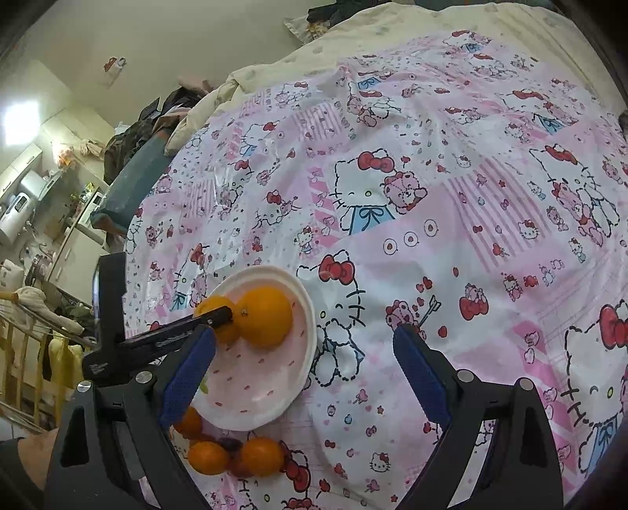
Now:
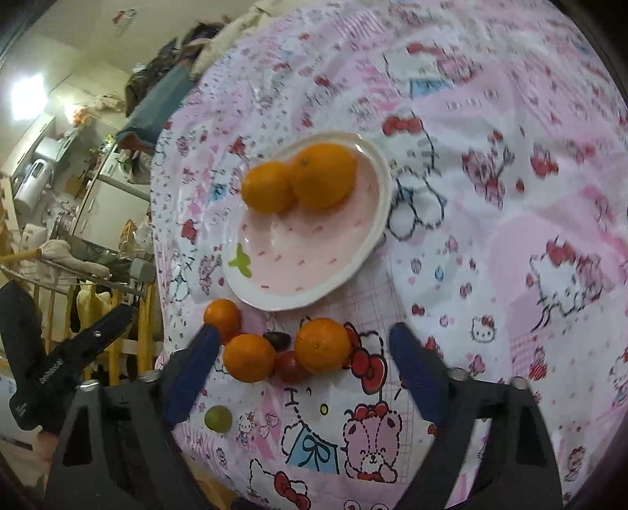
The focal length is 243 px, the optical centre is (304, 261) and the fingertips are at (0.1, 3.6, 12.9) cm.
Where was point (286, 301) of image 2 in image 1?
[233, 422]
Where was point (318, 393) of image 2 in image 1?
[263, 485]
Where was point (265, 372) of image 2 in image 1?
[222, 468]
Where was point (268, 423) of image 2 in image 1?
[227, 502]
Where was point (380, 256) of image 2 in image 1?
[305, 397]
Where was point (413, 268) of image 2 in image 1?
[329, 412]
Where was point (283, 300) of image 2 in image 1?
[232, 420]
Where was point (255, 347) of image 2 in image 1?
[213, 451]
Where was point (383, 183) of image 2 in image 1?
[310, 336]
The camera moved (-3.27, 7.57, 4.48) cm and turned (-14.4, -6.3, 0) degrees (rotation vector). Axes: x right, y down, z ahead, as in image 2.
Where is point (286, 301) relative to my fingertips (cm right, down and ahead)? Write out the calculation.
In image 1: (233, 422)
Lens distortion: too large to triangulate
Depth by eye ≈ 19.6 cm
Right of the camera = (x − centre x) × depth / focal length = (286 − 304) × 19.6 / 243 = -1.5 cm
Down from the camera = (y − centre y) × depth / focal length = (301 − 261) × 19.6 / 243 = 3.2 cm
From the fingertips = (right, down, depth) − fingertips = (-1.5, 3.2, 19.6) − (0.1, 3.6, 12.9) = (-1.6, -0.4, 6.7) cm
Is that point where the fingertips would close? no
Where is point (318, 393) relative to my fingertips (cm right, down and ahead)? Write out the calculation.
In image 1: (263, 485)
Lens distortion: too large to triangulate
Depth by eye ≈ 17.6 cm
Right of the camera ≈ 1.2 cm
Down from the camera ≈ 10.8 cm
From the fingertips = (right, down, depth) − fingertips = (1.2, 10.8, 17.6) − (0.1, 3.6, 12.9) = (1.1, 7.2, 4.7) cm
Is that point where the fingertips would close? no
